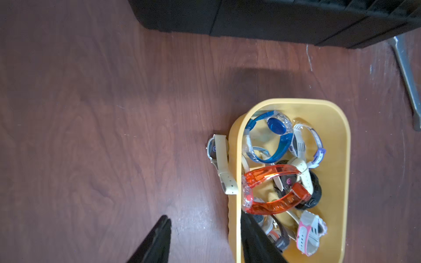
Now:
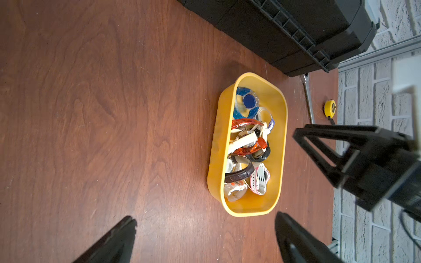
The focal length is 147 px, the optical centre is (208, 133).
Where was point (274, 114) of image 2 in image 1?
[325, 133]
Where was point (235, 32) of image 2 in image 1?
[241, 30]
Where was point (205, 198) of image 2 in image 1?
[232, 256]
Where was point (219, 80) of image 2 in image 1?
[228, 108]
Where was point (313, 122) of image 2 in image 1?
[417, 107]
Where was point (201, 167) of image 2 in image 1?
[222, 224]
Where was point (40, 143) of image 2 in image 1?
[56, 240]
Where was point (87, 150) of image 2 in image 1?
[95, 236]
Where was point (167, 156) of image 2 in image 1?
[176, 222]
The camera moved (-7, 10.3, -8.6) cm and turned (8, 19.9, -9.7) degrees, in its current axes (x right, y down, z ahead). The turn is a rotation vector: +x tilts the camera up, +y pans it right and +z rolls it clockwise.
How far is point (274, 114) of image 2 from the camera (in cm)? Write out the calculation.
Same point in image 1: (325, 133)
Lens distortion: small
Corrected for the turn = (325, 133) rotated by (-8, -19.9, 9.7) degrees = (256, 165)
Disparity in y = 165 − 114 = 51 px
Pixels from centre = 165 − 133 = 32 px
Depth = (focal length × move down − pixels from centre × move ahead) ÷ disparity = (147 × 10.3 − 32 × (-8.6)) ÷ 51 = (1514.1 − (-275.2)) ÷ 51 = 1789.3 ÷ 51 = 35.1 cm
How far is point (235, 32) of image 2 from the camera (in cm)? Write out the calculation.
Same point in image 1: (241, 30)
Lens distortion: small, but non-square pixels can throw off triangulation
Estimated depth ≈ 31.6 cm
